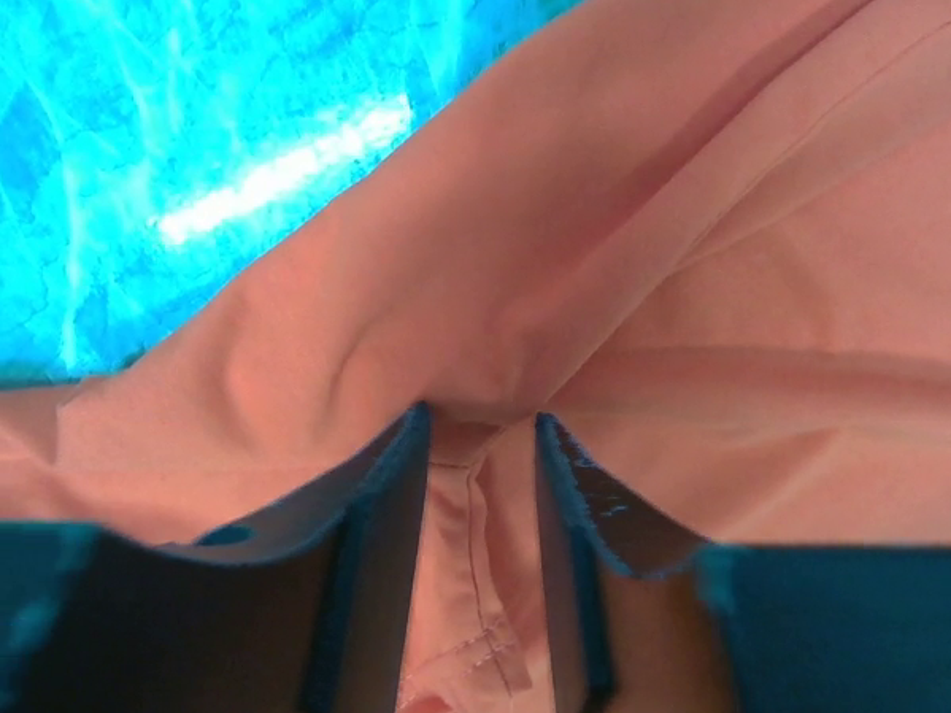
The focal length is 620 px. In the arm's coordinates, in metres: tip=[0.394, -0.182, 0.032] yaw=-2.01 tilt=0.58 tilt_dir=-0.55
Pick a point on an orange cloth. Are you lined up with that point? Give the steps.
Orange cloth: pixel (707, 231)
Going straight down, the gripper lands at: (480, 413)
Error right in the image ≈ 0.053 m
Error up in the image ≈ 0.046 m
Image right, in the arm's axes = (cos(yaw), sin(yaw)) = (cos(-2.01), sin(-2.01)) = (-0.425, -0.905)
Image up, in the arm's axes = (-sin(yaw), cos(yaw)) = (0.905, -0.425)
Move = error right × image right + error up × image up = 0.053 × (-0.425, -0.905) + 0.046 × (0.905, -0.425) = (0.019, -0.068) m
Goal = tip + move = (0.394, -0.182) + (0.019, -0.068) = (0.413, -0.250) m
Length of the move = √(0.019² + (-0.068)²) = 0.071 m
Lined up (within 0.02 m)? 0.071 ≥ 0.02, so no
